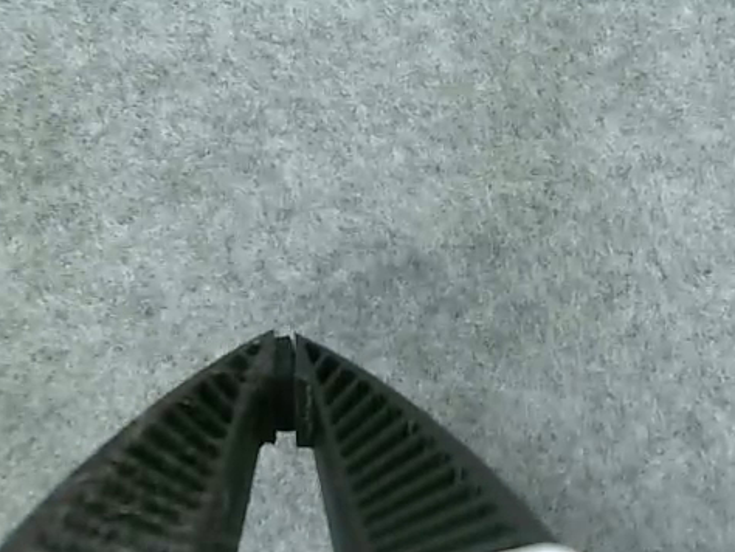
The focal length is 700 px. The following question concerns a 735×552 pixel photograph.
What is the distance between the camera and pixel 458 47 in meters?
0.144

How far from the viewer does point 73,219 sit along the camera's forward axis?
4.84 inches

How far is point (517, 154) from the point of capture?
14.2 centimetres

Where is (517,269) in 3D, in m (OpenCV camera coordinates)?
(0.029, -0.001, 0.137)

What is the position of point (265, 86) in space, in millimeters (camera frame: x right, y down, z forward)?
(-20, -37, 134)

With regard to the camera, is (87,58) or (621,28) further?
(621,28)

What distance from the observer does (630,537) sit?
130 mm

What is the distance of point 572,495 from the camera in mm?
130

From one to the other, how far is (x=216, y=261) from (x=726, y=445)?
10.1 centimetres

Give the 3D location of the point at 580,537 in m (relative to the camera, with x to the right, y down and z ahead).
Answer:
(0.038, 0.046, 0.128)

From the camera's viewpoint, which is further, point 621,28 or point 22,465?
point 621,28

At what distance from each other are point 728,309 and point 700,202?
22mm

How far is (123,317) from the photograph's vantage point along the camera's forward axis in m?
0.121

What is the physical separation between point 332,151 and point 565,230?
1.90 inches

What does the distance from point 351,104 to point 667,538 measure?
0.099 metres

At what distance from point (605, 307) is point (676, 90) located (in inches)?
2.01

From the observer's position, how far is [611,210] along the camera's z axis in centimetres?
14.3

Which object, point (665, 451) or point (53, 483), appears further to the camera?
point (665, 451)

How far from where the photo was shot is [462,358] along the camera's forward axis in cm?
13.1

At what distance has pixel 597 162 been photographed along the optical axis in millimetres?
145
